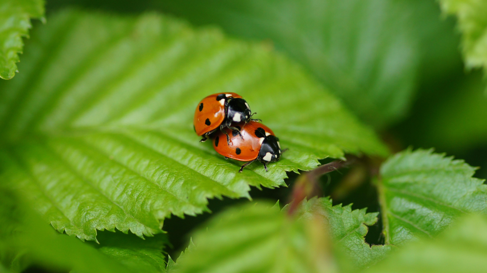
<question>Longest side of the mating ladybug pair located at <235, 130> — how long?</question>
<answer>~0.010m</answer>
